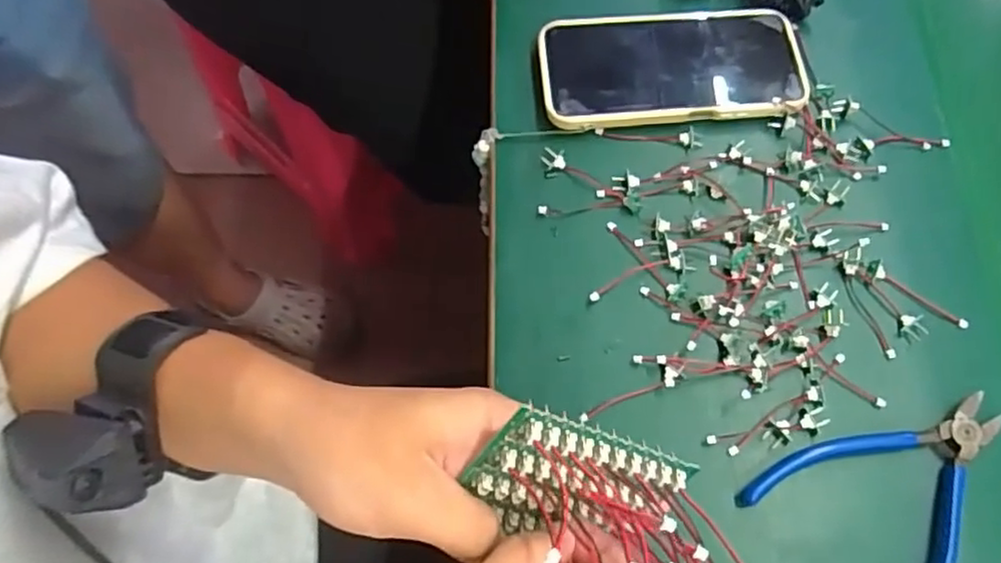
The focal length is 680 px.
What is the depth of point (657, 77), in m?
0.438
